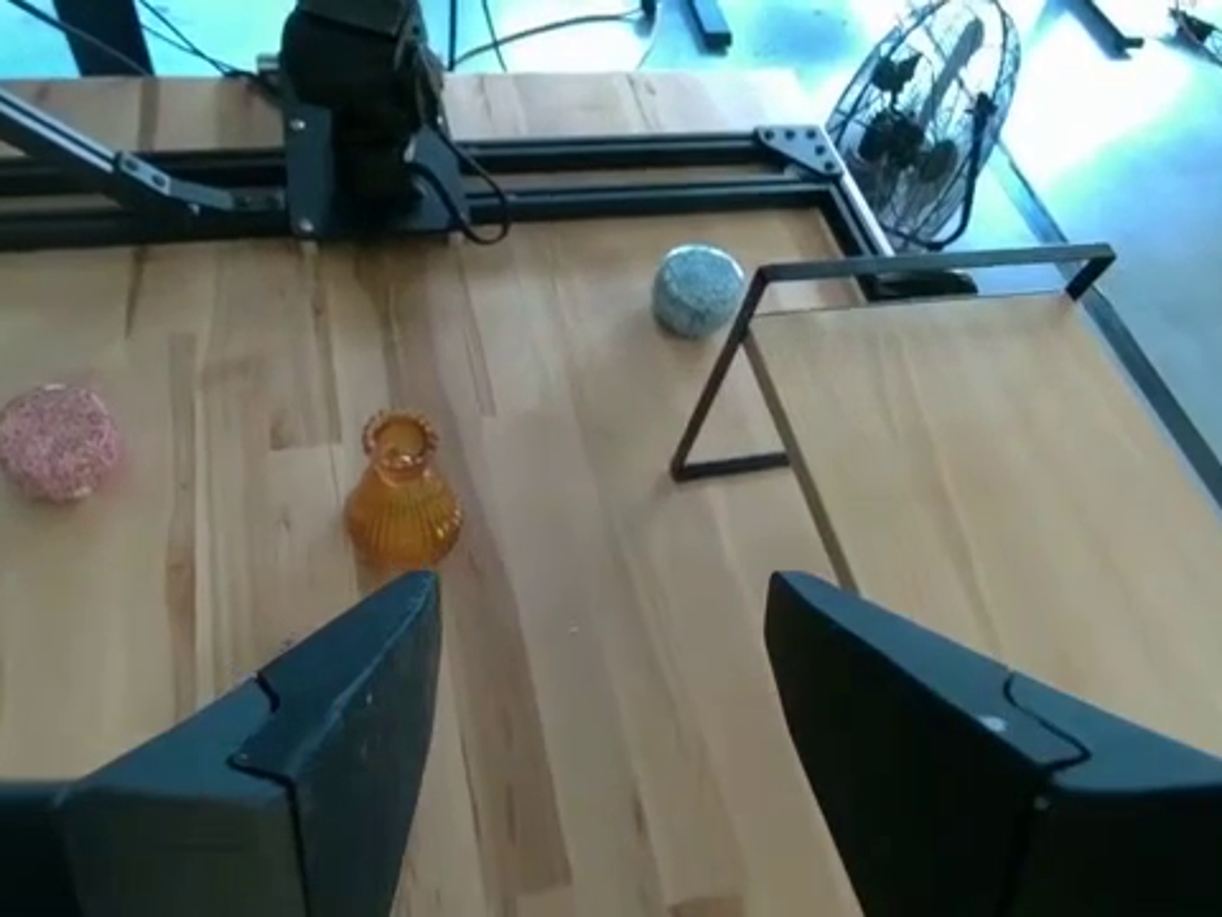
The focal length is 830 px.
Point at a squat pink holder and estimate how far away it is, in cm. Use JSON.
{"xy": [54, 439], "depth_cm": 44.8}
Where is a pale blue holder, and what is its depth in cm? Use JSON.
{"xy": [698, 289], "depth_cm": 56.6}
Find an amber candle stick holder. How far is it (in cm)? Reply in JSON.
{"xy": [398, 490], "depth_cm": 44.8}
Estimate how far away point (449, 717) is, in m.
0.44
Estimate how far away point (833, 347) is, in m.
0.41
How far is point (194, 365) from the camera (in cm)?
52.9
